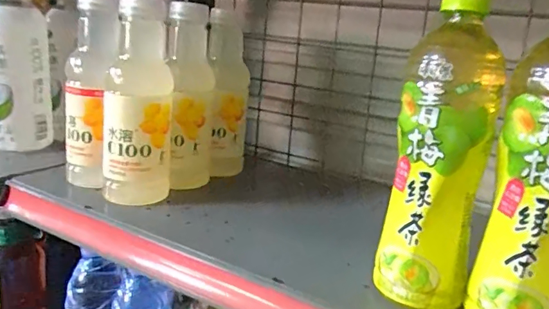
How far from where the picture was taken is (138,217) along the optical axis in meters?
0.457

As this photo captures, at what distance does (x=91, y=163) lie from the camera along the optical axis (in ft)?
1.590

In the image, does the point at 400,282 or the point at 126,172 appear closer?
the point at 400,282

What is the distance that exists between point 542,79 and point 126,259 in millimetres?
343

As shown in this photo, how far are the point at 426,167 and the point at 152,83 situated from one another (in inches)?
11.03

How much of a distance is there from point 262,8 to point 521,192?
1.881 ft

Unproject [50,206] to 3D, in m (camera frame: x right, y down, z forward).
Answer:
(-0.220, 0.051, 0.463)

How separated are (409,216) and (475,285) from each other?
0.062 meters

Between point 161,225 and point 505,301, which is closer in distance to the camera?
point 505,301

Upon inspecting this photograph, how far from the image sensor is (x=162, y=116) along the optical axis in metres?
0.439

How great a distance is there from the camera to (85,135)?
47.9 centimetres

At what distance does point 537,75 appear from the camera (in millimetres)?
259

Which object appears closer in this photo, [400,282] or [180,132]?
[400,282]

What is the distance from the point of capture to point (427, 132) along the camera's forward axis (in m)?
0.285

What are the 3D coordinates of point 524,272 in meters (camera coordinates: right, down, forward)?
(0.152, 0.072, 0.268)

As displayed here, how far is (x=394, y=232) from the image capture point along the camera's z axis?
31.4 centimetres

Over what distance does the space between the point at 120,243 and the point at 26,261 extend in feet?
1.107

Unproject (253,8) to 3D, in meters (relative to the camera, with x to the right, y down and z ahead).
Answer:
(-0.033, -0.237, 0.729)

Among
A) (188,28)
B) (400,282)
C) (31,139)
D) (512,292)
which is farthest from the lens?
(31,139)

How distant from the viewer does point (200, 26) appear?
1.621ft

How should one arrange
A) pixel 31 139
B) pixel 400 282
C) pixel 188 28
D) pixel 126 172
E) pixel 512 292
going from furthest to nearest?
pixel 31 139, pixel 188 28, pixel 126 172, pixel 400 282, pixel 512 292

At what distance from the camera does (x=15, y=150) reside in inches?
23.55

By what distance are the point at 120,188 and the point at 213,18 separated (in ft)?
0.738
